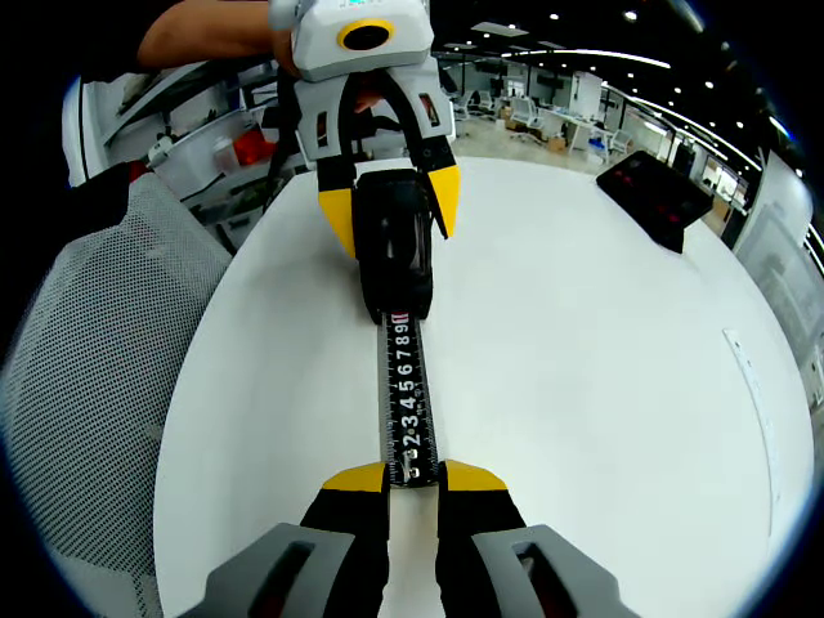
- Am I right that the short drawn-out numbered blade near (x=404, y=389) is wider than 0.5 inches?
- Yep.
